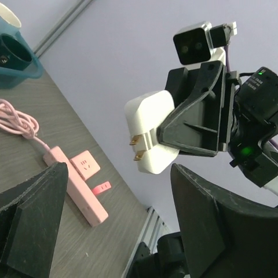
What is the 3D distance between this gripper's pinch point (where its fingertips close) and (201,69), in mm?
160

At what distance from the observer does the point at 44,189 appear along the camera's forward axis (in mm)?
98

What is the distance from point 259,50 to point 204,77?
0.561 metres

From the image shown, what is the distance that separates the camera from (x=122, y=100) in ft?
2.622

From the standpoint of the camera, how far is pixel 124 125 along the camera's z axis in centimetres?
81.1

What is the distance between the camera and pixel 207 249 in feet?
0.294

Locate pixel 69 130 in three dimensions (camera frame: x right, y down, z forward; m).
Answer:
(-0.214, -0.024, 0.685)

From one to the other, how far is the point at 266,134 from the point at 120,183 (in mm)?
524

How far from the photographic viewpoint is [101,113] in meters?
0.824

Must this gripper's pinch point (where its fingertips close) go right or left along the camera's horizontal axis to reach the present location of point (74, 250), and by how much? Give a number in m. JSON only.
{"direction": "left", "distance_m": 0.112}

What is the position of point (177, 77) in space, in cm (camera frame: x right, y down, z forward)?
(4.4, -7.1, 26.4)

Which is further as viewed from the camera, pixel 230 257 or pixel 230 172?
pixel 230 172

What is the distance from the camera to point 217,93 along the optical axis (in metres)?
0.243

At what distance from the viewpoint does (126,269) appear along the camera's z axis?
0.526m

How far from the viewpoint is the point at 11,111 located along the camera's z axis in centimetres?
44.2

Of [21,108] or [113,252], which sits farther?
[21,108]

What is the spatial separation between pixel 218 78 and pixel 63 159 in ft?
1.221

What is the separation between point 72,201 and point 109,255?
0.480 ft

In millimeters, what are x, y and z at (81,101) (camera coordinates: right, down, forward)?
(-213, -139, 835)

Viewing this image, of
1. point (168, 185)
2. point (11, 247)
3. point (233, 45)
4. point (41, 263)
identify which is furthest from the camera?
point (168, 185)

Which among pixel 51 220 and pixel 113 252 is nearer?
pixel 51 220

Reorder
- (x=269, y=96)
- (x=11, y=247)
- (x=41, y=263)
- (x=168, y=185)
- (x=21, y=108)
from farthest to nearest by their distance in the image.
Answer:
(x=168, y=185) → (x=21, y=108) → (x=269, y=96) → (x=41, y=263) → (x=11, y=247)

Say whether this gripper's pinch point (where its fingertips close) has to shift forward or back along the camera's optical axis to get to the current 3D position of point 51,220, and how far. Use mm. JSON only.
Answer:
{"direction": "back", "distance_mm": 38}

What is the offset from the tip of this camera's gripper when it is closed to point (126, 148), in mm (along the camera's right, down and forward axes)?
(-33, 13, 673)

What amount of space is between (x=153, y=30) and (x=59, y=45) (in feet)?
1.160

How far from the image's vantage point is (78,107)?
840 millimetres

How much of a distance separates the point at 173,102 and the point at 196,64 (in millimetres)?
110
